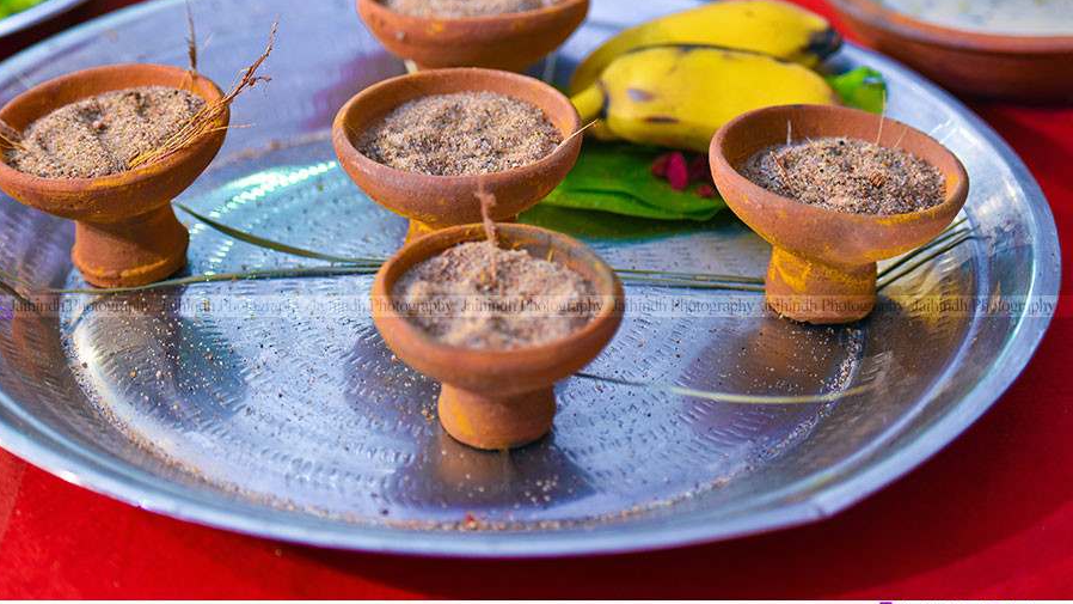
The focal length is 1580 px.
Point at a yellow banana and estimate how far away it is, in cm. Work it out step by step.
Position in the image: (724, 32)
Endpoints: (577, 67), (829, 23)
Span in the image = sqrt((829 - 577)**2 + (67 - 23)**2) = 256 px
Real span ~ 10.5 cm
Distance from the camera = focal length * real span / span in the image = 1580 * 10.5 / 256 = 64.8 cm
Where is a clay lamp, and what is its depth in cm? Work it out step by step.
Position in the image: (821, 235)
Endpoints: (718, 132), (891, 256)
Span in the image = sqrt((891 - 718)**2 + (256 - 132)**2) = 213 px
Real span ~ 7.3 cm
Distance from the camera = focal length * real span / span in the image = 1580 * 7.3 / 213 = 54.2 cm
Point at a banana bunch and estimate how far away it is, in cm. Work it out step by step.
Position in the image: (704, 72)
Endpoints: (574, 103), (838, 37)
Span in the image = sqrt((838 - 574)**2 + (103 - 37)**2) = 272 px
Real span ~ 10.7 cm
Distance from the camera = focal length * real span / span in the image = 1580 * 10.7 / 272 = 62.2 cm
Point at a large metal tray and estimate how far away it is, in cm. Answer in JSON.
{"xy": [366, 413], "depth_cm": 52.6}
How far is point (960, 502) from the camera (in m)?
0.503
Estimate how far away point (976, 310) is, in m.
0.535
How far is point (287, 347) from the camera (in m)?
0.553
